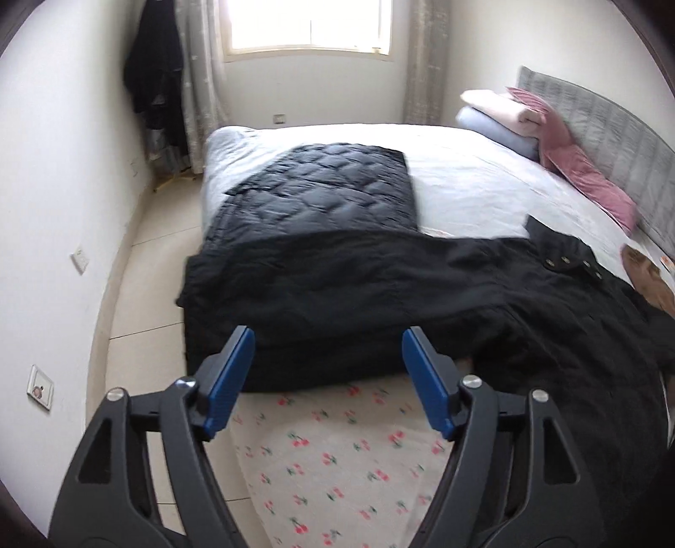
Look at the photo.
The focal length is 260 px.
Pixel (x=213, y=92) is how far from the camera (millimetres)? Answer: About 1291 mm
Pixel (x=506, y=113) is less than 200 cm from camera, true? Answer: Yes
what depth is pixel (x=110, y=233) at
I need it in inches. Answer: About 34.0 in
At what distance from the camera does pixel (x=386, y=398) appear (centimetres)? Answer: About 23.0 cm
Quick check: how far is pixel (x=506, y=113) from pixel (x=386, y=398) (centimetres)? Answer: About 164.6 cm
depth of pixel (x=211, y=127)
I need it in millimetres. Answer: About 1400 mm
